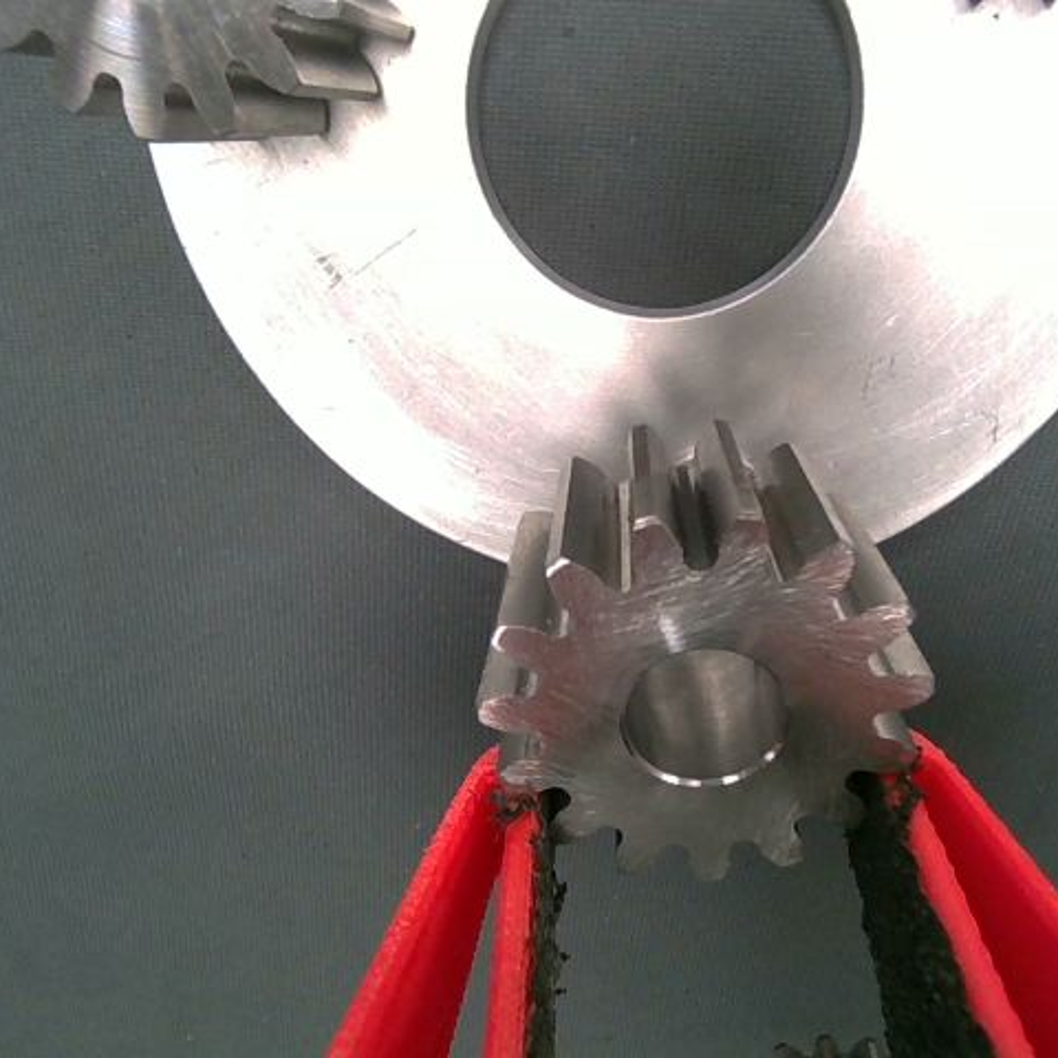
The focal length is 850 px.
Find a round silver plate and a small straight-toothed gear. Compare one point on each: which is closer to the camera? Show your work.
Round silver plate: at (992, 241), depth ~ 11.0 cm
Small straight-toothed gear: at (713, 710), depth ~ 8.2 cm
Compare the depths: 8.2 < 11.0
Closer to the camera: small straight-toothed gear
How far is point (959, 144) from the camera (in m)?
0.11
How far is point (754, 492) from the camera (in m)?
0.07
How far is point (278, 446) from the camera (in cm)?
13.4
